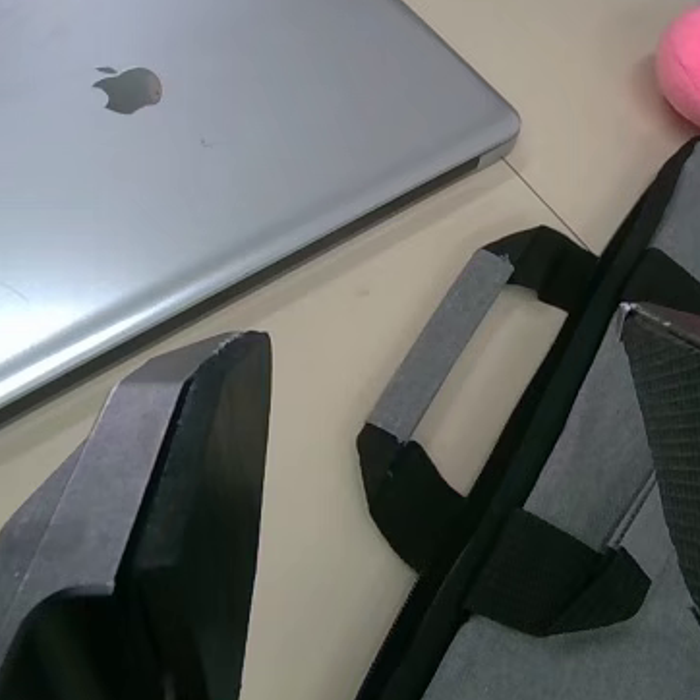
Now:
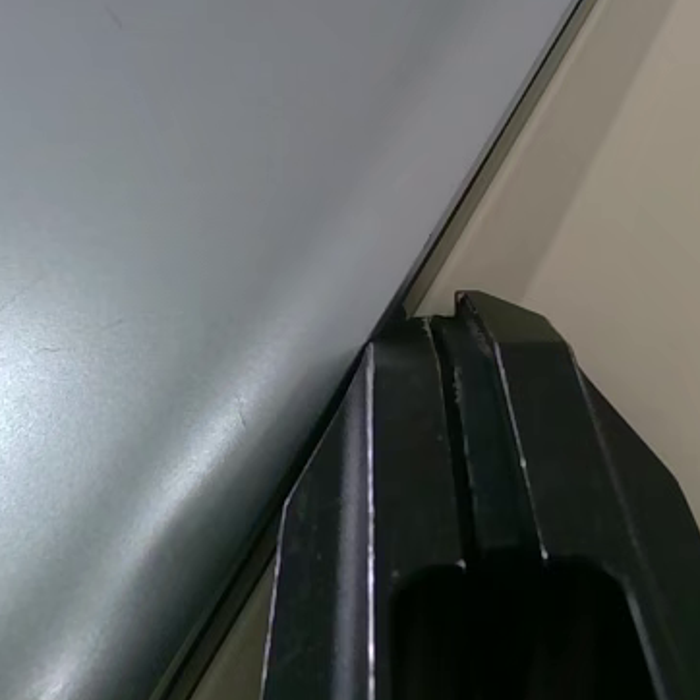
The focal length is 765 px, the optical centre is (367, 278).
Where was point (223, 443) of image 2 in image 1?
[157, 270]
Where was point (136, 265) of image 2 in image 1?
[156, 217]
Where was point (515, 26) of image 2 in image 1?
[298, 196]
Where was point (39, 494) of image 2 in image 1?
[108, 262]
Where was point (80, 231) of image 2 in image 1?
[145, 201]
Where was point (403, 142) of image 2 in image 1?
[243, 217]
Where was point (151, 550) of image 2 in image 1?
[130, 286]
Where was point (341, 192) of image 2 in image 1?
[218, 223]
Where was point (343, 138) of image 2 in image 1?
[227, 208]
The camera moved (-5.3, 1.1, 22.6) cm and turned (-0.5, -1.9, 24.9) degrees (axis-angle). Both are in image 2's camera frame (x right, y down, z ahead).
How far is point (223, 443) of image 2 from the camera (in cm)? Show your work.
In image 1: (157, 270)
Lens distortion: small
With the camera's turn undone = (157, 270) rotated by (0.5, 1.9, -24.9) degrees = (198, 347)
Disparity in y = 347 - 443 = -96 px
Pixels from centre = 347 - 278 = 69 px
Depth = (focal length * move down - pixels from centre * move ahead) / disparity = (765 * 1.1 - 69 * 22.6) / (-96) = (841.5 - 1559.4) / (-96) = -717.9 / (-96) = 7.5 cm
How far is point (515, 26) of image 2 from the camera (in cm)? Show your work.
In image 1: (298, 196)
Lens distortion: small
With the camera's turn undone = (298, 196) rotated by (0.5, 1.9, -24.9) degrees = (293, 221)
Disparity in x = 293 - 515 = -222 px
Pixels from centre = 293 - 367 = -74 px
Depth = (focal length * move right - pixels from centre * move ahead) / disparity = (765 * (-5.3) - (-74) * 22.6) / (-222) = (-4054.5 - (-1672.4)) / (-222) = -2382.1 / (-222) = 10.7 cm
